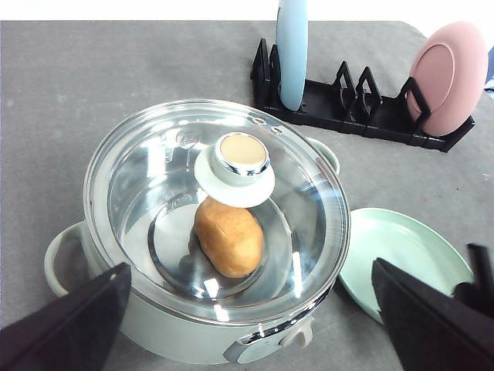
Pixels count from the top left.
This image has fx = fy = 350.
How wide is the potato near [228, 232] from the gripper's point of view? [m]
about 0.087 metres
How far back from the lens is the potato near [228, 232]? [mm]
about 348 millimetres
